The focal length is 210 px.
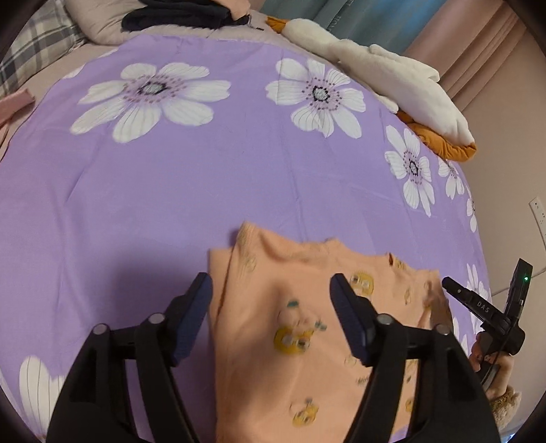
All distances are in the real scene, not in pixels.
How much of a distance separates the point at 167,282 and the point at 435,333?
0.561 feet

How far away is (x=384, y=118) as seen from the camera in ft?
1.409

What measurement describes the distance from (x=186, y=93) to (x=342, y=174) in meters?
0.273

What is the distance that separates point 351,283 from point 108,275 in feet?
0.741

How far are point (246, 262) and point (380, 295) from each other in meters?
0.163

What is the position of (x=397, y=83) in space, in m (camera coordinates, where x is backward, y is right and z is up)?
(-0.438, 0.358, 0.399)

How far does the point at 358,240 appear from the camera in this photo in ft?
0.830

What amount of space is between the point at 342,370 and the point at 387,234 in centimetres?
20.8

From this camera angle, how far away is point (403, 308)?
0.222 metres

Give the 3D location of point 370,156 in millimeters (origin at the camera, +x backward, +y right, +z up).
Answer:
(-375, 193, 130)

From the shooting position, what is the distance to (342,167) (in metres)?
0.318

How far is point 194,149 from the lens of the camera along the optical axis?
218mm

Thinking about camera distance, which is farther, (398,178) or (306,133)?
(398,178)

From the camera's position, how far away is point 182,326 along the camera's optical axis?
0.072m

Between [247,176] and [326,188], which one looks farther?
[326,188]

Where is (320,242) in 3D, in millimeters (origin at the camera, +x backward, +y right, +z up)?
(-221, 50, -22)

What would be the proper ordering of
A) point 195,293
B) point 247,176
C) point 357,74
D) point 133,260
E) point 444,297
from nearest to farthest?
point 195,293, point 133,260, point 247,176, point 444,297, point 357,74

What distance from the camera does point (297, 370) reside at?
0.136 m

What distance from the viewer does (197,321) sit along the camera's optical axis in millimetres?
87

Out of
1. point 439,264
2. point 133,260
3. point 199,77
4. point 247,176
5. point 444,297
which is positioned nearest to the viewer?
point 133,260

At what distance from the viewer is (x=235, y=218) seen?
19.8 cm

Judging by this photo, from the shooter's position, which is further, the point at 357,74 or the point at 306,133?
the point at 357,74

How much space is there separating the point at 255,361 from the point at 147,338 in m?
0.094
